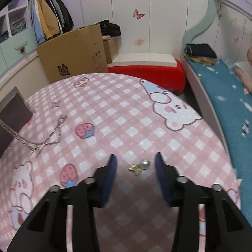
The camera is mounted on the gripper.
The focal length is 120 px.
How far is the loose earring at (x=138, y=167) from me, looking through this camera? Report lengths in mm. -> 119 mm
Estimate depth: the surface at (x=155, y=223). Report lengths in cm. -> 8.1 cm
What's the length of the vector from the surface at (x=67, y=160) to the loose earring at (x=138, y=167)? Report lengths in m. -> 0.087 m
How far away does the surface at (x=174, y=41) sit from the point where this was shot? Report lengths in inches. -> 40.0 in
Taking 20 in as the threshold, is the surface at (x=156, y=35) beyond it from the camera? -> Yes
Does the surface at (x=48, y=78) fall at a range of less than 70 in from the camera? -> Yes
